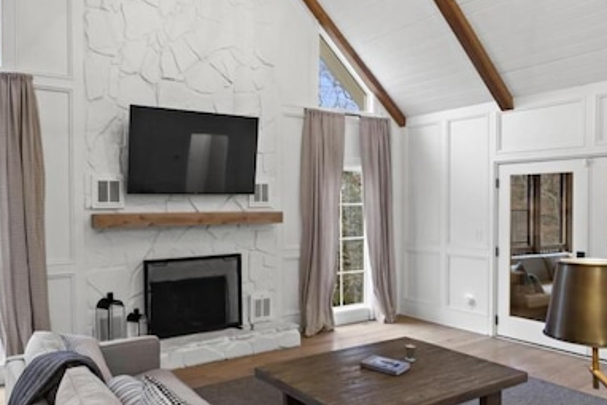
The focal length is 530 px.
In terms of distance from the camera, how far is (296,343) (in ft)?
17.2

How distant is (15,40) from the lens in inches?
159

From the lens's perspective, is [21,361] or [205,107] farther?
[205,107]

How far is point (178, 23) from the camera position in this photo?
4951 millimetres

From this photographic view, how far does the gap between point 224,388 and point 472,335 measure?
3.03m

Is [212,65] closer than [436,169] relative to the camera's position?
Yes

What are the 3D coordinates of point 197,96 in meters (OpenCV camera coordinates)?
(-1.03, -1.03, 5.05)

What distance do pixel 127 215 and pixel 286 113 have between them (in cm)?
213

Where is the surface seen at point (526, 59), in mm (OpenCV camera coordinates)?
(2047, -1327, 5293)

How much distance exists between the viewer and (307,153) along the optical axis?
579 centimetres

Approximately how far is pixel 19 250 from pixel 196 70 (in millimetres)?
2332

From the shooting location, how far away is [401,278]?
22.4ft

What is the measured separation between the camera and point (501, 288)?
5.84 m

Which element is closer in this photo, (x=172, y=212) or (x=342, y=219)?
(x=172, y=212)

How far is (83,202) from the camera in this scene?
171 inches

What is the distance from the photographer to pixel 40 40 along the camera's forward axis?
4156mm

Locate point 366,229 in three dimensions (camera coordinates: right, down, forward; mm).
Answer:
(712, 324, 6384)

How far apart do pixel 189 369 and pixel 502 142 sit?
3.90m

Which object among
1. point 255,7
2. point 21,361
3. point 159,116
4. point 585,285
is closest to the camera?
point 585,285

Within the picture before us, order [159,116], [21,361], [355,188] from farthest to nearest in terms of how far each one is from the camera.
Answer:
1. [355,188]
2. [159,116]
3. [21,361]

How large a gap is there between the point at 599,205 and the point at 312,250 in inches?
105

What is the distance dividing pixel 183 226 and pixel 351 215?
2358mm

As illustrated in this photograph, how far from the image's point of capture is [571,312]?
1515 millimetres
